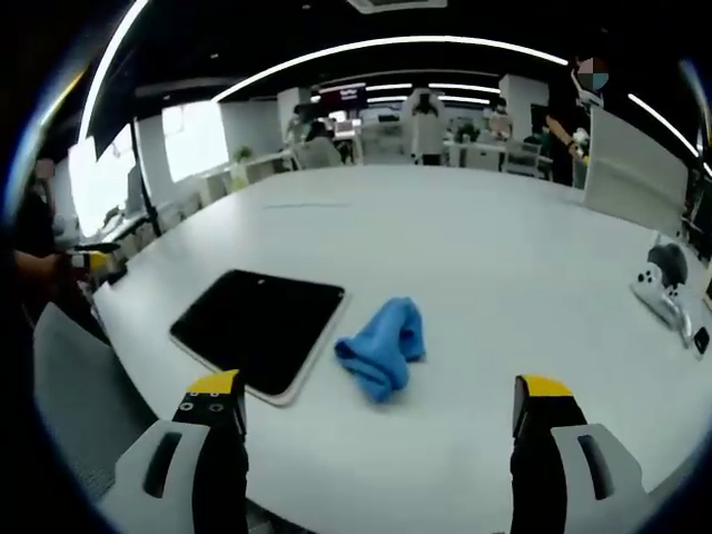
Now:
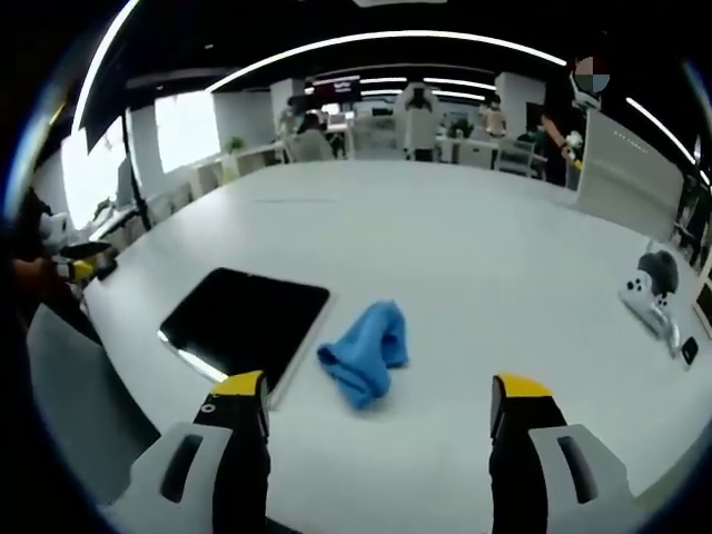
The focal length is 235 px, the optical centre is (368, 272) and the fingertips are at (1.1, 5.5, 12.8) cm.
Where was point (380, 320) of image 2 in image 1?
[397, 316]
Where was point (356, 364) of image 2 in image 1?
[375, 357]
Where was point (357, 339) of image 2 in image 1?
[375, 334]
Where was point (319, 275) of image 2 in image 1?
[334, 274]
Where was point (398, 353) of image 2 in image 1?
[416, 347]
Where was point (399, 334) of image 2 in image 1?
[416, 329]
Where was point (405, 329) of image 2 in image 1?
[422, 325]
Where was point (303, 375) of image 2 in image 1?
[320, 370]
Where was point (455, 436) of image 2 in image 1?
[474, 432]
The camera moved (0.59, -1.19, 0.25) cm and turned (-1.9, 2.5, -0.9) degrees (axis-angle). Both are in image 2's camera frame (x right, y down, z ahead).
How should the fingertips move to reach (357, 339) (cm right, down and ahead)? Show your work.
Same point in image 1: (375, 334)
Lens distortion: too large to triangulate
Depth: about 20.2 cm
Right of the camera: about -1.0 cm
Down from the camera: about 6.0 cm
Offset = (right, down, depth) - fingertips = (-1.0, 6.0, 20.2) - (1.1, 5.5, 12.8) = (-2.1, 0.5, 7.4) cm
If I closed now, would that point be between the fingertips? no
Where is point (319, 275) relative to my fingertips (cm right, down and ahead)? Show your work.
Same point in image 1: (334, 274)
Lens distortion: small
Without the rotation = (334, 274) rotated by (1.9, -2.5, 0.9) degrees = (323, 266)
Shift in y = 266 - 275 = -9 px, too small to triangulate
Depth: about 32.5 cm
Right of the camera = (x - centre x) * depth / focal length = (319 - 368) * 32.5 / 235 = -6.8 cm
Down from the camera = (y - centre y) * depth / focal length = (275 - 272) * 32.5 / 235 = 0.4 cm
Offset = (right, down, depth) - fingertips = (-6.8, 0.4, 32.5) - (1.1, 5.5, 12.8) = (-7.9, -5.1, 19.7) cm
If I closed now, would that point be between the fingertips? no
